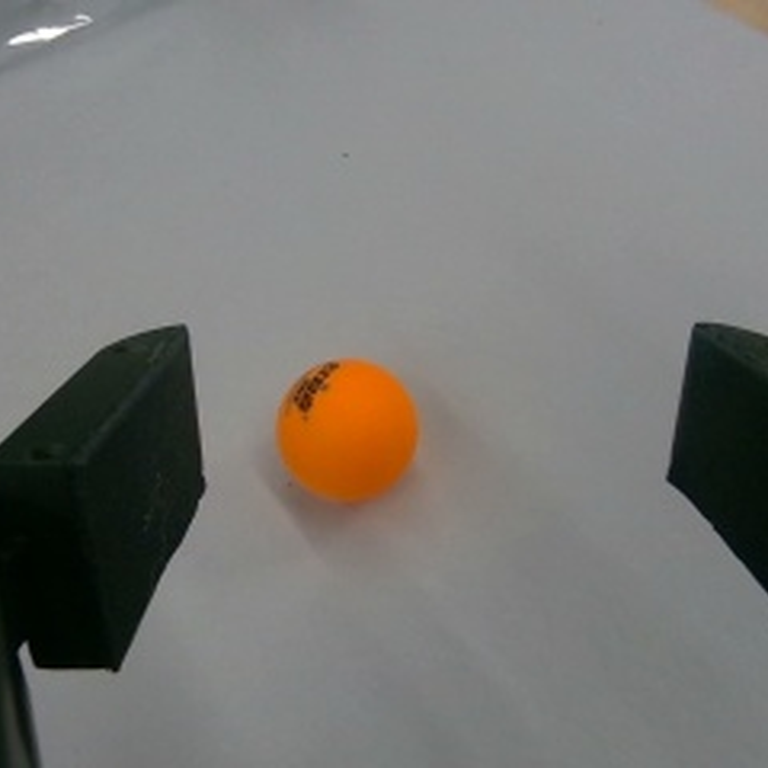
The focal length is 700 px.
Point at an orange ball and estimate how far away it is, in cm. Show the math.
Location: (347, 414)
Endpoints: (297, 380), (394, 478)
Size in the image = √((394 − 297)² + (478 − 380)²) = 138 px
Physical size ≈ 3.7 cm
Depth = focal length × physical size / size in the image = 700 × 3.7 / 138 = 18.8 cm
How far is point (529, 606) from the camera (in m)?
0.191
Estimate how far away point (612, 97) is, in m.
0.305
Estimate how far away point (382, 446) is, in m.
0.186
